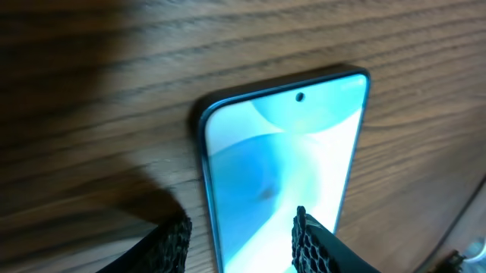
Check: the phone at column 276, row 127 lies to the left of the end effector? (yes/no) No.
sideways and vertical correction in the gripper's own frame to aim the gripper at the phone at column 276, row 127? 0.5 in to the right, then 1.4 in up.
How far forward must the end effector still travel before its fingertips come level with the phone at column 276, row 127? Roughly 0.4 in.
